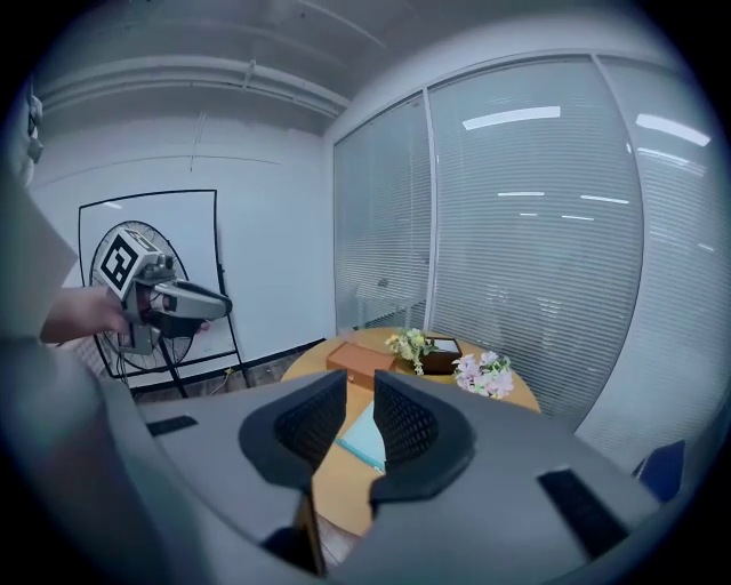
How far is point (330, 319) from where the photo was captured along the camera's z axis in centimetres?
201.5

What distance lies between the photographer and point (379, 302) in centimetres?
141.6

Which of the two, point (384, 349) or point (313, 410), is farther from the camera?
point (384, 349)

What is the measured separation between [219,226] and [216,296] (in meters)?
1.556

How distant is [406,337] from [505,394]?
375mm

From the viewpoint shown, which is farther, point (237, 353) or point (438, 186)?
point (237, 353)

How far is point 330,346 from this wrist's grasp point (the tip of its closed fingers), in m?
0.805

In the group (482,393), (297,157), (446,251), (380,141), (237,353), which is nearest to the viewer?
(482,393)

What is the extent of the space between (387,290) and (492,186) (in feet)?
3.159

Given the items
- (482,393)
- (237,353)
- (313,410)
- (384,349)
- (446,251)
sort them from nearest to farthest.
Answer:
1. (313,410)
2. (482,393)
3. (384,349)
4. (446,251)
5. (237,353)

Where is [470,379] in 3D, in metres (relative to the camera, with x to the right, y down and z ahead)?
(0.310, 0.268, 0.426)

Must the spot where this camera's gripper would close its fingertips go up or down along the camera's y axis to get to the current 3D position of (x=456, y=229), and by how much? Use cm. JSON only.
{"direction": "up", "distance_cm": 38.6}

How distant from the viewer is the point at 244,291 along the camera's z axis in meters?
1.462

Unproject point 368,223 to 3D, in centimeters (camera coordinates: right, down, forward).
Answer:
(3.3, -53.9, 137.2)

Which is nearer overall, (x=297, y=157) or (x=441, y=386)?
(x=441, y=386)

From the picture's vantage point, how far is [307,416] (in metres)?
0.067

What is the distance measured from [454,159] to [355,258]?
1073 millimetres

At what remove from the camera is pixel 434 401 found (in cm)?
6.5

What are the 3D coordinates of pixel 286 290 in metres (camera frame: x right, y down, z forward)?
(-0.827, 0.023, 1.734)

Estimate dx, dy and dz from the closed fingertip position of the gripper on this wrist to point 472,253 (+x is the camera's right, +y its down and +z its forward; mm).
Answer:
(588, -244, 726)

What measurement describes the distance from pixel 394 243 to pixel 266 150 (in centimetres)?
158.8

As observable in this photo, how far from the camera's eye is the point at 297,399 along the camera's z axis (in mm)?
67

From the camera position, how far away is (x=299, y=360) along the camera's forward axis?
73.2 cm

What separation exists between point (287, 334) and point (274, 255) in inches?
34.45

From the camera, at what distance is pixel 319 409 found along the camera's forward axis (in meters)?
0.076

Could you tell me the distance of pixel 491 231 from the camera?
2.418 feet

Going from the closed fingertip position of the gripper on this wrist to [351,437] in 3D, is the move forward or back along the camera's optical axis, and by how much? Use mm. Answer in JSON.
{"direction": "forward", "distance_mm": 273}
